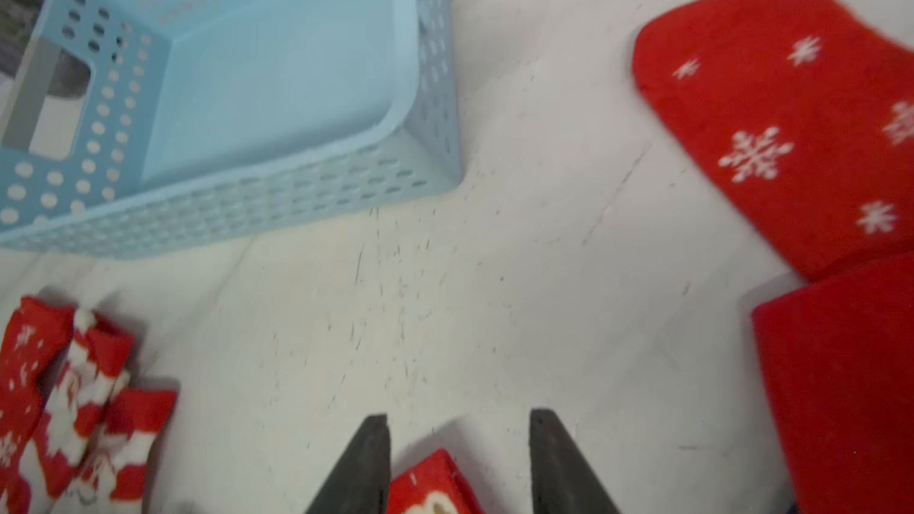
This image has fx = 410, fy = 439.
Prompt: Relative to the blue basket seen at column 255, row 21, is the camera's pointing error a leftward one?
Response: no

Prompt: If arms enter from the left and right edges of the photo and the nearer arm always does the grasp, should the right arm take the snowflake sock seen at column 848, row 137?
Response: yes

